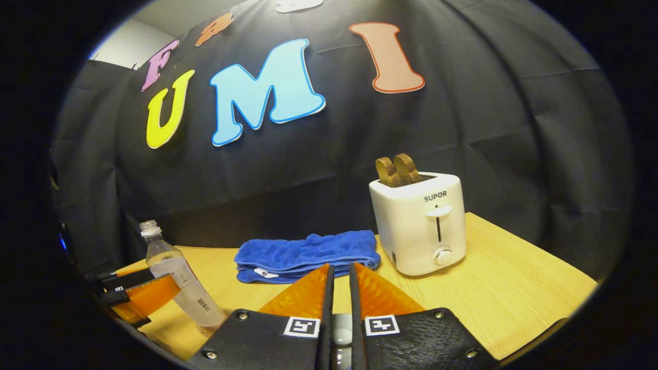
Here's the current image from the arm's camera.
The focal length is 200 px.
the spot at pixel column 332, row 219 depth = 48.4 centimetres
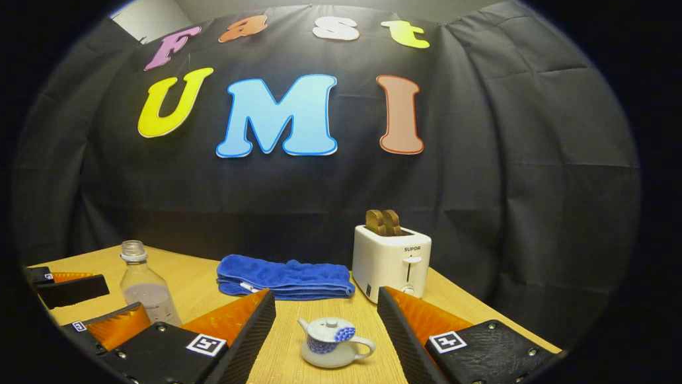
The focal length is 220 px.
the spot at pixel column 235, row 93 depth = 53.0 centimetres
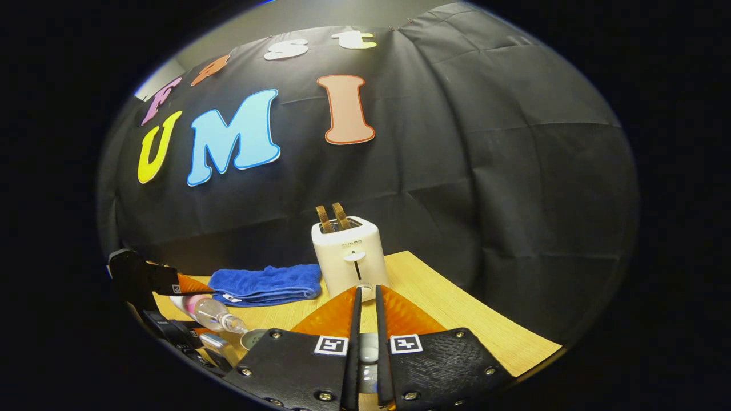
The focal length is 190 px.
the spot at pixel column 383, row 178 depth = 54.5 centimetres
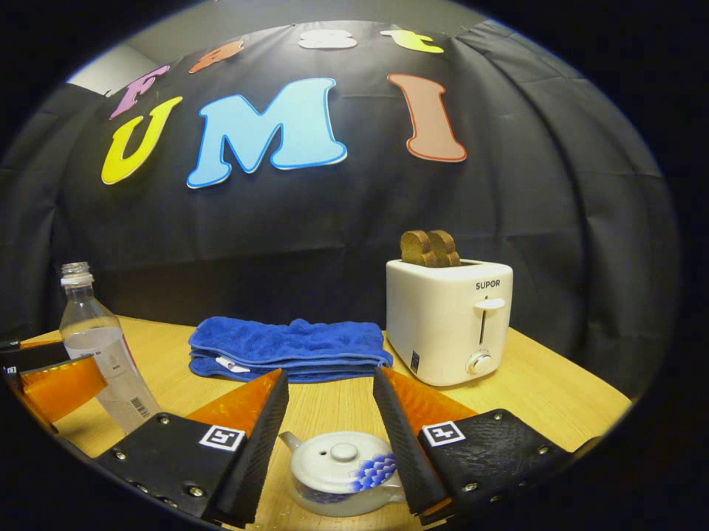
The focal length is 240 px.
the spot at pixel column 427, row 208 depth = 45.0 centimetres
